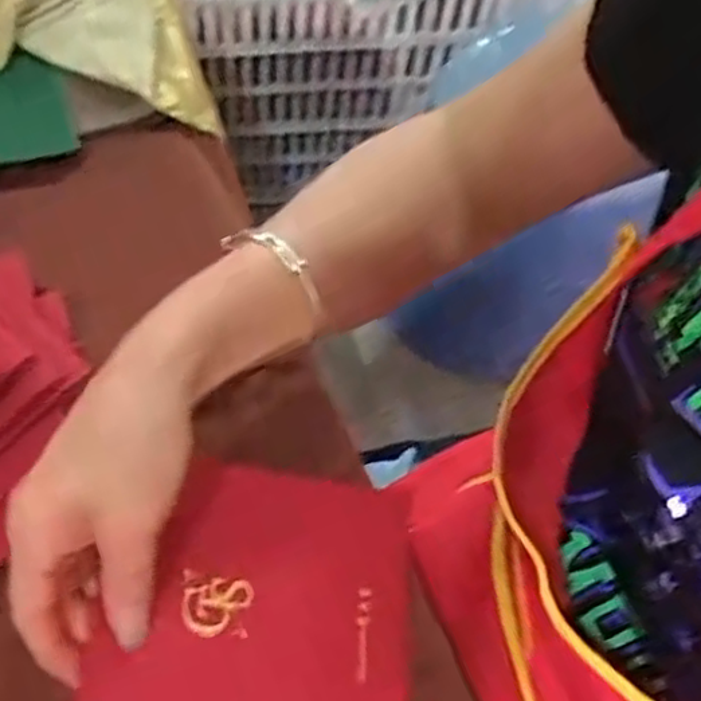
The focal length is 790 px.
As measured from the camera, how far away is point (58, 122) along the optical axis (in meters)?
0.492

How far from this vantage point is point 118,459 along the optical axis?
0.278 m

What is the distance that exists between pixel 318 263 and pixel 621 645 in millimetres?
201

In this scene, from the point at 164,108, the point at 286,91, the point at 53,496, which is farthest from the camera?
the point at 286,91

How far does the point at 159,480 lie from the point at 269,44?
79.0cm

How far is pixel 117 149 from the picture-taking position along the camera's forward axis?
0.492 meters

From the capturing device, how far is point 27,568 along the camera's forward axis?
26.9 cm

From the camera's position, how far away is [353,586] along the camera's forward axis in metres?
0.349

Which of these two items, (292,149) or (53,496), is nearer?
(53,496)

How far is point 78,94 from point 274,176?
2.094 ft

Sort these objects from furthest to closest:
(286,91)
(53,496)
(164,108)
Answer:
(286,91) → (164,108) → (53,496)

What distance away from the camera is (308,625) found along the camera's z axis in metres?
0.330

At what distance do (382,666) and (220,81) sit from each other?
818mm

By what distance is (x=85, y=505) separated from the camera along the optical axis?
274mm

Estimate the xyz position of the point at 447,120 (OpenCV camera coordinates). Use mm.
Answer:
(37, -94, 367)

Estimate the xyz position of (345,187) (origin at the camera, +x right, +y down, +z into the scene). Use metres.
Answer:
(-0.005, -0.067, 0.359)

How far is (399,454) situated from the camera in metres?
0.569

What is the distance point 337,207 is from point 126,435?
140 millimetres

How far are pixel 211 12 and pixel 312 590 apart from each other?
76.4 centimetres

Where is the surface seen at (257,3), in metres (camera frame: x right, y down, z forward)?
(-0.110, -0.369, 0.926)

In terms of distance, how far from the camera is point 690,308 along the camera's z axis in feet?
0.886
